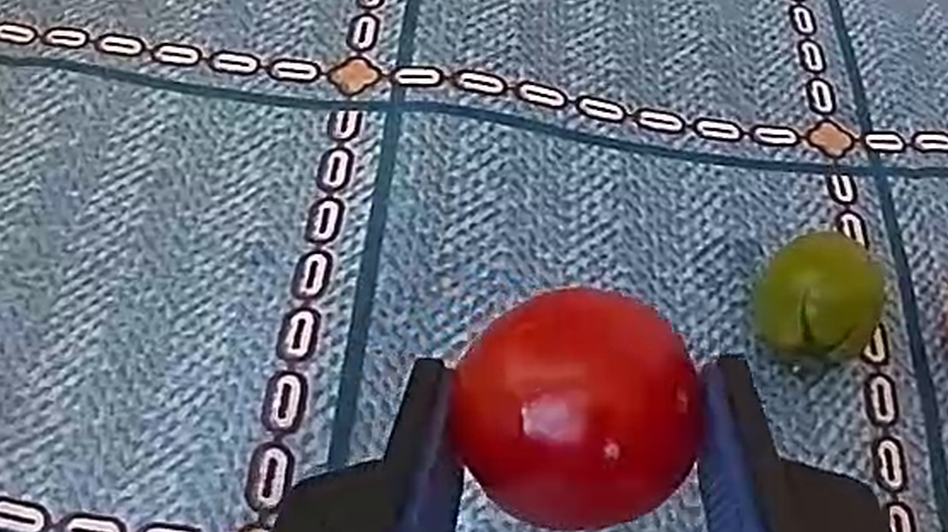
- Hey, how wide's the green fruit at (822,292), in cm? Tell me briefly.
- For the green fruit at (822,292), the width is 2.8 centimetres.
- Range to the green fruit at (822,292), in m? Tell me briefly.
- Looking through the camera, the green fruit at (822,292) is about 0.212 metres away.
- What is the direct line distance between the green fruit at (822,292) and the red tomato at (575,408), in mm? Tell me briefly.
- The distance from the green fruit at (822,292) to the red tomato at (575,408) is 116 millimetres.
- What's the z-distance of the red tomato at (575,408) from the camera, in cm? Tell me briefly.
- The red tomato at (575,408) sits 10.8 centimetres from the camera.
